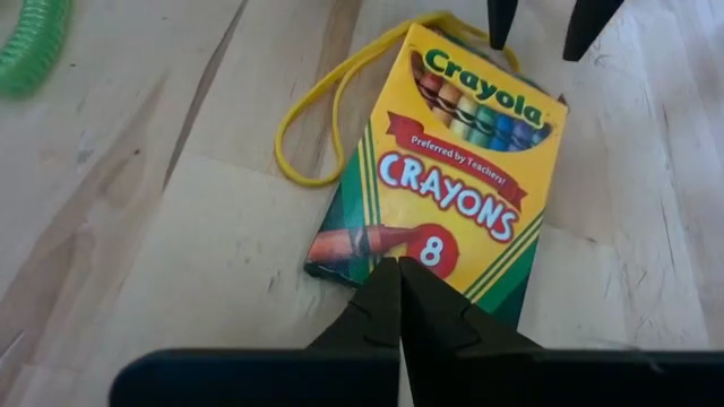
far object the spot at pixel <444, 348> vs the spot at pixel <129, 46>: the spot at pixel <129, 46>
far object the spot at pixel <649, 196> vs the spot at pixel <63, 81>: the spot at pixel <649, 196>
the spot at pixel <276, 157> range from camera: 11.1cm
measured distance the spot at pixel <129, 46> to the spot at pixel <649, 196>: 20.8cm
